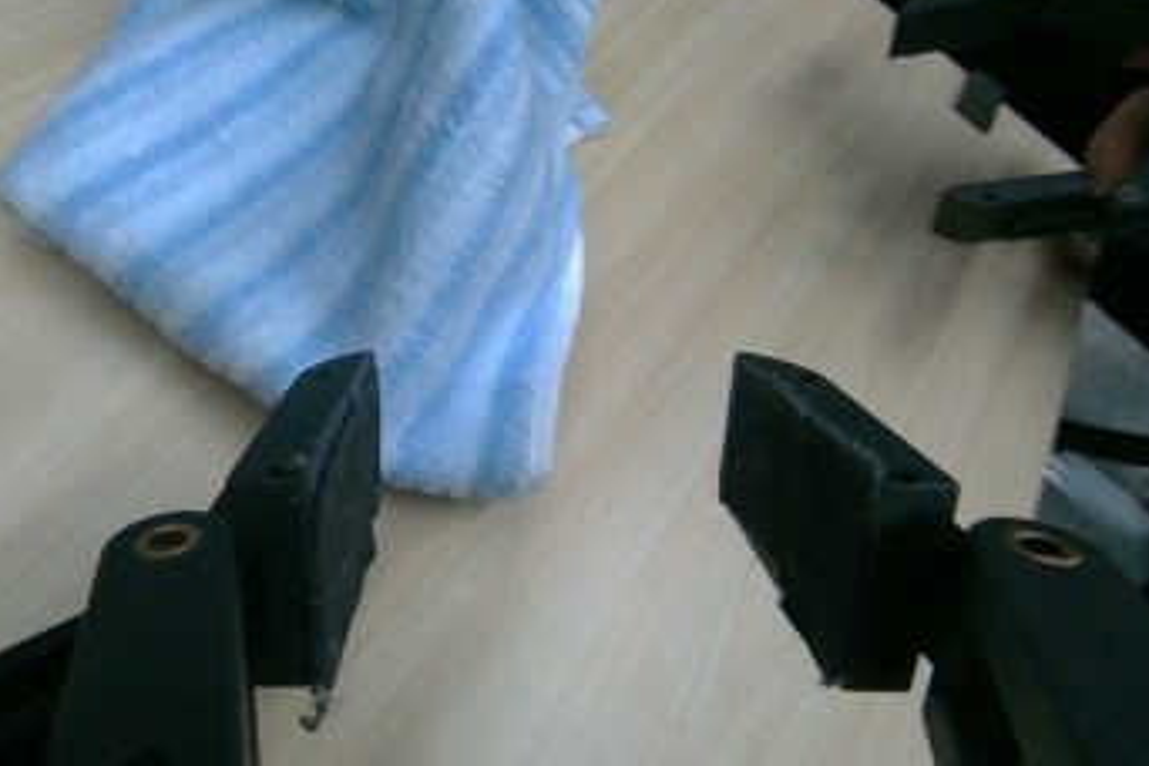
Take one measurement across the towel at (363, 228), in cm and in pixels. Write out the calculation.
True span ≈ 13.1 cm
Edges: (25, 228), (579, 228)
Span in pixels = 579 − 25 = 554 px
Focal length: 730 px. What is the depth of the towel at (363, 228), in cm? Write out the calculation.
Depth = focal length × true span ÷ span in pixels = 730 × 13.1 ÷ 554 = 17.3 cm
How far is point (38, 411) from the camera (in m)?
0.16
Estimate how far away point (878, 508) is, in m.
0.07
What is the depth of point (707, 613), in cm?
19.0
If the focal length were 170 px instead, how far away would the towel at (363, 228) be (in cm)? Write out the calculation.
Depth = focal length × true span ÷ span in pixels = 170 × 13.1 ÷ 554 = 4.0 cm
